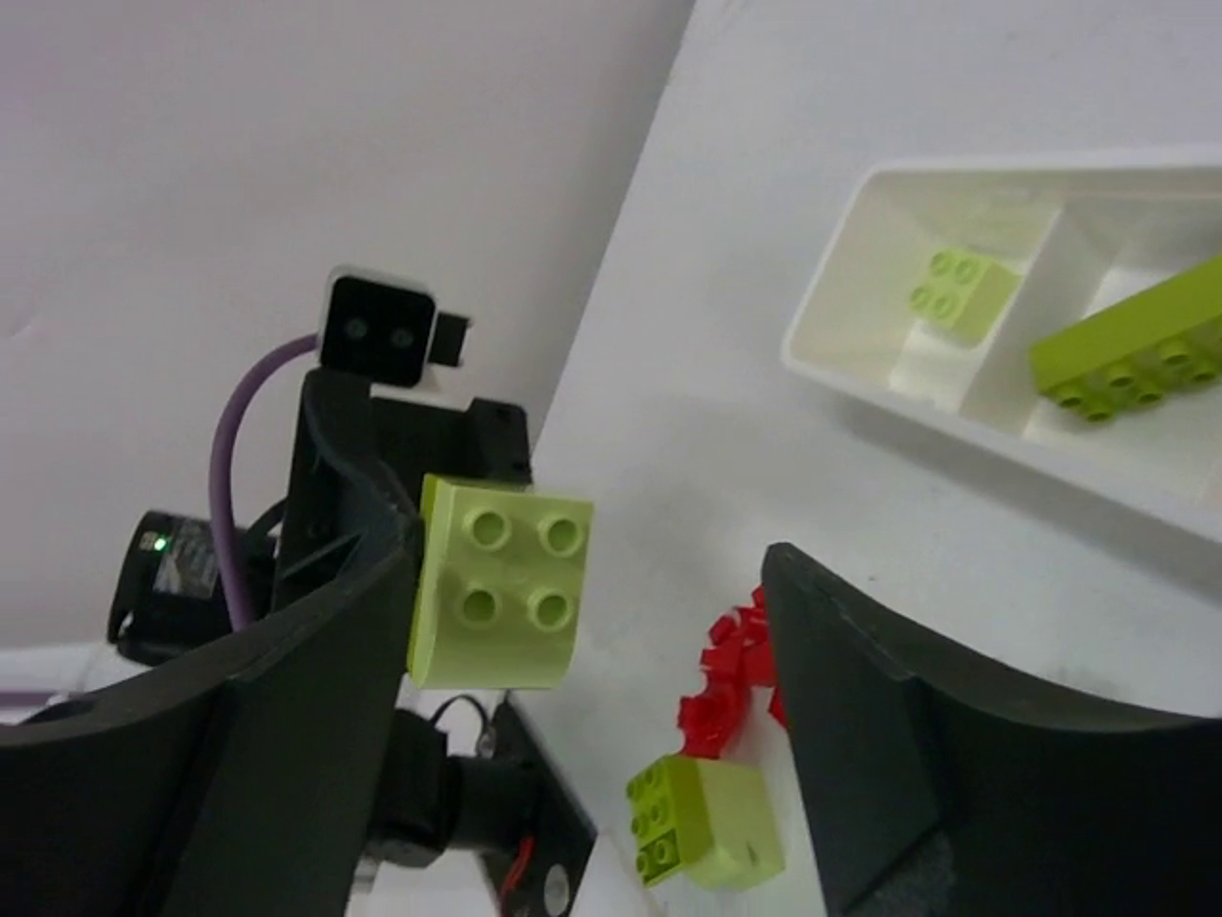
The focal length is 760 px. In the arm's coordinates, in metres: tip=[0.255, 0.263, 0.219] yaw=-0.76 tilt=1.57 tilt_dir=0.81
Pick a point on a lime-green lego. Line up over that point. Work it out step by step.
Lime-green lego: pixel (499, 597)
Going straight down, the gripper lands at: (1142, 741)
Gap right in the image ≈ -0.025 m
Gap up in the image ≈ 0.002 m
Image right, in the arm's axes = (cos(yaw), sin(yaw)) = (cos(-0.76), sin(-0.76)) = (0.725, -0.689)
Image up, in the arm's axes = (-sin(yaw), cos(yaw)) = (0.689, 0.725)
Move = gap right × image right + gap up × image up = -0.025 × (0.725, -0.689) + 0.002 × (0.689, 0.725) = (-0.017, 0.019) m
Target = tip + move = (0.255, 0.263) + (-0.017, 0.019) = (0.238, 0.282) m
Length of the move = √((-0.017)² + 0.019²) = 0.025 m
Already lined up (within 0.02 m)? 0.025 ≥ 0.02, so no
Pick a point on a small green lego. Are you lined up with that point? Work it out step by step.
Small green lego: pixel (965, 291)
Going straight down, the gripper lands at: (1142, 741)
Gap right in the image ≈ 0.025 m (as if seen from straight overhead; perspective puts the point's pixel left of the landing spot)
Gap up in the image ≈ 0.168 m
Image right, in the arm's axes = (cos(yaw), sin(yaw)) = (cos(-0.76), sin(-0.76)) = (0.725, -0.689)
Image up, in the arm's axes = (-sin(yaw), cos(yaw)) = (0.689, 0.725)
Move = gap right × image right + gap up × image up = 0.025 × (0.725, -0.689) + 0.168 × (0.689, 0.725) = (0.134, 0.105) m
Target = tip + move = (0.255, 0.263) + (0.134, 0.105) = (0.389, 0.368) m
Length of the move = √(0.134² + 0.105²) = 0.170 m
Lined up (within 0.02 m)? 0.170 ≥ 0.02, so no
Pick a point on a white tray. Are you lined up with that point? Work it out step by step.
White tray: pixel (1093, 228)
Going straight down, the gripper lands at: (1142, 741)
Gap right in the image ≈ 0.073 m (as if seen from straight overhead; perspective puts the point's pixel left of the landing spot)
Gap up in the image ≈ 0.151 m
Image right, in the arm's axes = (cos(yaw), sin(yaw)) = (cos(-0.76), sin(-0.76)) = (0.725, -0.689)
Image up, in the arm's axes = (-sin(yaw), cos(yaw)) = (0.689, 0.725)
Move = gap right × image right + gap up × image up = 0.073 × (0.725, -0.689) + 0.151 × (0.689, 0.725) = (0.157, 0.059) m
Target = tip + move = (0.255, 0.263) + (0.157, 0.059) = (0.412, 0.322) m
Length of the move = √(0.157² + 0.059²) = 0.168 m
Lined up (within 0.02 m)? 0.168 ≥ 0.02, so no
